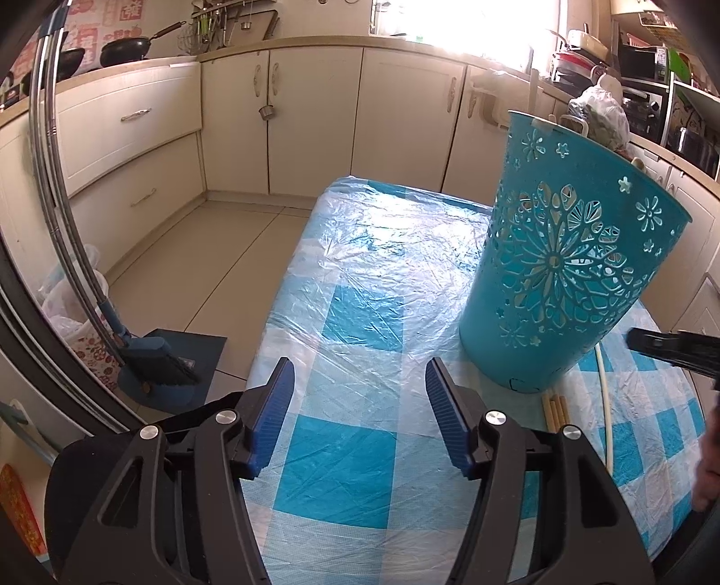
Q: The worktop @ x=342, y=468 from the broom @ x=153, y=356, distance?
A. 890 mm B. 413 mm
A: B
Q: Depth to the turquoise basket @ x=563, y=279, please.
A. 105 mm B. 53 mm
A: A
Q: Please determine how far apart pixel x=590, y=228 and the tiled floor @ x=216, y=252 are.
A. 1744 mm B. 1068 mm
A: B
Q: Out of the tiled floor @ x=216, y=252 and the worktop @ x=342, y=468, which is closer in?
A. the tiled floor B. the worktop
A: B
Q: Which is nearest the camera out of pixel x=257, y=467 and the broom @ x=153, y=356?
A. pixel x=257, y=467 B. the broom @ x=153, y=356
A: A
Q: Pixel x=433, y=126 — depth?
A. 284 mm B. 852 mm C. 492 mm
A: B
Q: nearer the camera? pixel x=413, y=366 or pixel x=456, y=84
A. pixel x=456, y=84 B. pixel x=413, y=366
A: B
